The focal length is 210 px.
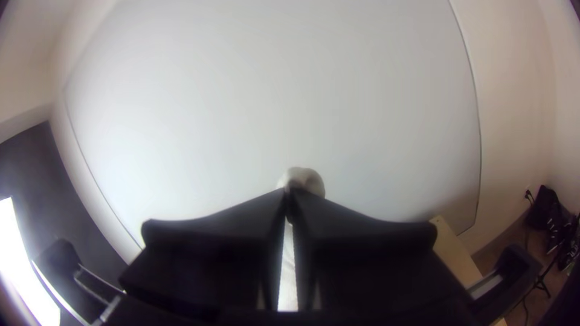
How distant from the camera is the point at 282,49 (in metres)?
0.52

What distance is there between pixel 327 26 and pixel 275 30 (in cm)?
13.9

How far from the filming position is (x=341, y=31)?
48.9 cm

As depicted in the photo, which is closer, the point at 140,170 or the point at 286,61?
the point at 286,61

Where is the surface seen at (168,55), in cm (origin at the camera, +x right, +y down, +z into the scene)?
(-38.5, -26.4, 53.7)

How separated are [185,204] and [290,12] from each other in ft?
2.52

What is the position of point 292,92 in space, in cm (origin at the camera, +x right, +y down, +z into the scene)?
(0.6, -12.4, 55.3)

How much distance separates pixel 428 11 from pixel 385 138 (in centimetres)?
42.9

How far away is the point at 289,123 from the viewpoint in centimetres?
58.1

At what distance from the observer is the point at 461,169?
1.908 ft

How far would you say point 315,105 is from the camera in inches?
22.05

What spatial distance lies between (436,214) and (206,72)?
981 mm

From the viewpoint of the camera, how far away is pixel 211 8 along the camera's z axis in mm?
484

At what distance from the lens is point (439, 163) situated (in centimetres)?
58.3

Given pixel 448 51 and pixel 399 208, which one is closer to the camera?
pixel 448 51

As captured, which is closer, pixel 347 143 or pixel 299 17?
pixel 299 17

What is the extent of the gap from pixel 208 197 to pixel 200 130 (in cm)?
25.7

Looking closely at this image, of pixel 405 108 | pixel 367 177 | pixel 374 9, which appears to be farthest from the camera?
pixel 367 177

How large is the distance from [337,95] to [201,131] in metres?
0.42

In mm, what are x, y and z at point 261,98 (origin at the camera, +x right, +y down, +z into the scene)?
(-79, -110, 565)

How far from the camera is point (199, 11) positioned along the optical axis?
487mm

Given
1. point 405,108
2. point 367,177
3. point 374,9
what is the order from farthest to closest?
point 367,177, point 405,108, point 374,9

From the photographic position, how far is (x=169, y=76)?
55.9 centimetres
